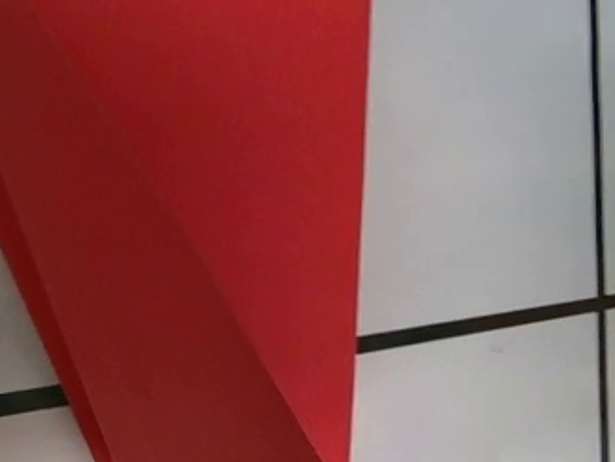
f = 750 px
what is distance of the surface at (587, 63) to the camera -> 8.0 inches
what is distance of the surface at (258, 201) to the camera -> 5.7 inches
what is distance of the surface at (298, 328) to the camera -> 5.9 inches
what is distance of the surface at (212, 245) to the camera -> 5.4 inches
what is distance of the surface at (369, 224) to the camera -> 6.4 inches
